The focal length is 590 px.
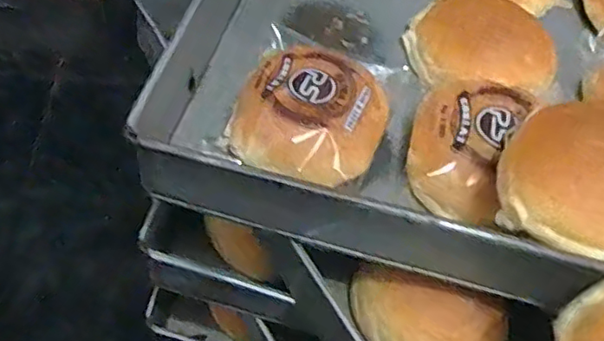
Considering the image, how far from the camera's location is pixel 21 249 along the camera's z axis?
1.227 metres

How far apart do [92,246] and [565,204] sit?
3.543 ft

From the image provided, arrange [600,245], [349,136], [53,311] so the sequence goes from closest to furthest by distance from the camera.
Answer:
[600,245] → [349,136] → [53,311]

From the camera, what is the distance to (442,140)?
371mm

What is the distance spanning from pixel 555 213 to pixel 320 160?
127 mm

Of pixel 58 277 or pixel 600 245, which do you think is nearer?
pixel 600 245

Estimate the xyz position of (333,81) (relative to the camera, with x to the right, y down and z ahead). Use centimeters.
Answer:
(1.9, -5.6, 37.5)

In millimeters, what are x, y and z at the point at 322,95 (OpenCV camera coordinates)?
(12, -46, 367)

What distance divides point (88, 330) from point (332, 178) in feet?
3.045

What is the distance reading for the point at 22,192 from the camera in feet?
4.214

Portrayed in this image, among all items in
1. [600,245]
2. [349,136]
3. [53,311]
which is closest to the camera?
[600,245]

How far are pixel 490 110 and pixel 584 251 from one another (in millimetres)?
111

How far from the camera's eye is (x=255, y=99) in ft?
1.196

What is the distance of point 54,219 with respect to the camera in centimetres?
125.5

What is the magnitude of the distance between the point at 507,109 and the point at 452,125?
0.122 ft

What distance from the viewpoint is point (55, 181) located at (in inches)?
50.65

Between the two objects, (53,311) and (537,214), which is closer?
(537,214)

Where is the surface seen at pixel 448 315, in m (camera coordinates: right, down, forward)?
(0.088, 0.088, 0.361)

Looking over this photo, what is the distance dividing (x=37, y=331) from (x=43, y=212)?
0.272 meters

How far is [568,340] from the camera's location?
0.908 feet

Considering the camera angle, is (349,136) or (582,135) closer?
(582,135)

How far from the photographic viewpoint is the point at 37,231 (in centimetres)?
124.6

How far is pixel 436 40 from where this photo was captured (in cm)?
44.6
